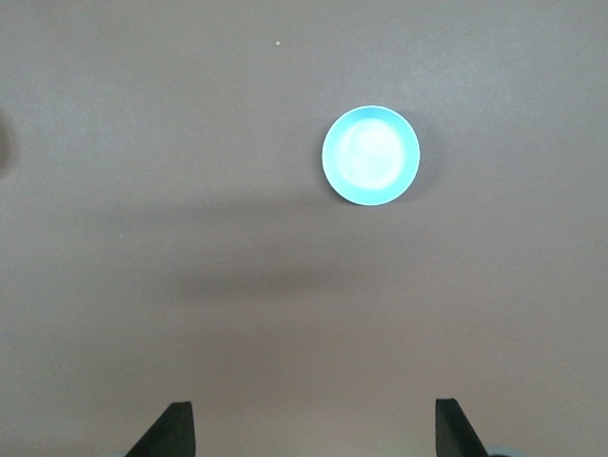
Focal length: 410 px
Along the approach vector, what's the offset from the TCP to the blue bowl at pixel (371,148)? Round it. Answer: Close to 16in.
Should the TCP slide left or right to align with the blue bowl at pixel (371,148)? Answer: I'm going with right.
